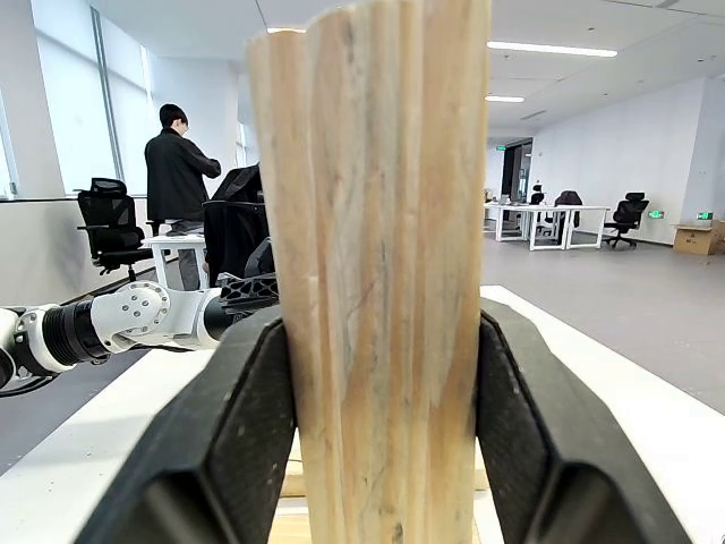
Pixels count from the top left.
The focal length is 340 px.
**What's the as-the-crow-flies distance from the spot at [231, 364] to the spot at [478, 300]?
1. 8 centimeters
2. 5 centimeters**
2.

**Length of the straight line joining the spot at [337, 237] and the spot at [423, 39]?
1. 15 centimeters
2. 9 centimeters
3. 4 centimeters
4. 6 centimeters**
3.

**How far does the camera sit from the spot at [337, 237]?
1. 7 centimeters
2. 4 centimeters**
1.

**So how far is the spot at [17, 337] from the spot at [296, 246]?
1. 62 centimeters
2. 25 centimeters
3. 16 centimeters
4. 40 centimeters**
4.

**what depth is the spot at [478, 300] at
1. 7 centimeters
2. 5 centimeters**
1.

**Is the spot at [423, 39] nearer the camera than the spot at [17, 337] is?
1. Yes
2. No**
1.

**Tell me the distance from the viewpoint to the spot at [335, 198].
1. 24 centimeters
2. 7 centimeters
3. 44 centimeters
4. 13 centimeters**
2.

